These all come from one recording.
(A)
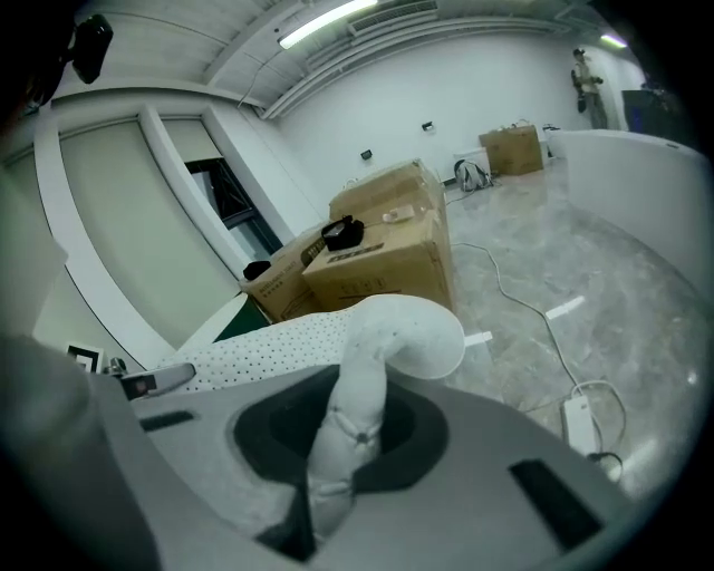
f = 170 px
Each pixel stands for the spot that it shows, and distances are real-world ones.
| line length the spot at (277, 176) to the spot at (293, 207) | 0.5 metres. |
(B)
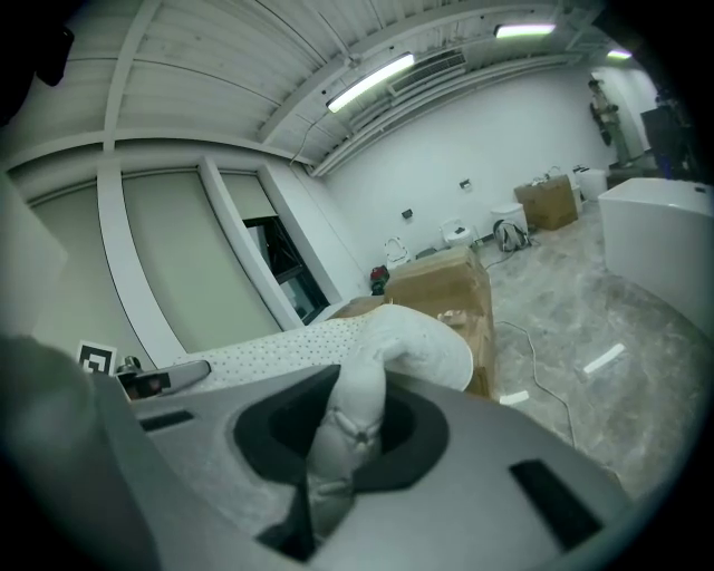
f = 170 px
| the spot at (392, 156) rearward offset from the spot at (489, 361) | 2.1 metres. |
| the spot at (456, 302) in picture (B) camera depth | 0.7 metres. |
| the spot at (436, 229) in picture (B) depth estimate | 2.7 metres. |
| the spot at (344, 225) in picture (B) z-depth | 3.0 metres. |
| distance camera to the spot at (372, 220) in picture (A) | 0.8 metres. |
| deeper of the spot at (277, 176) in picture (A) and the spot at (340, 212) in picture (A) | The spot at (277, 176) in picture (A). |
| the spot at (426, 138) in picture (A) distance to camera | 2.1 metres. |
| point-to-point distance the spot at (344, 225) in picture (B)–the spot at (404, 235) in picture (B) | 1.1 metres. |
